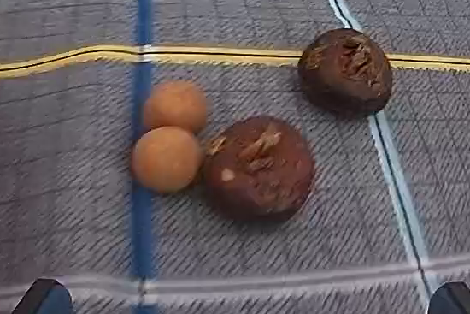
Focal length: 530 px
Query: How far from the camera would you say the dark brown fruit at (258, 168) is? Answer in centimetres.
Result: Maybe 18.4 centimetres.
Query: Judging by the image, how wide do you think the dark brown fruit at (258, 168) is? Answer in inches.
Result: It measures about 1.6 inches.
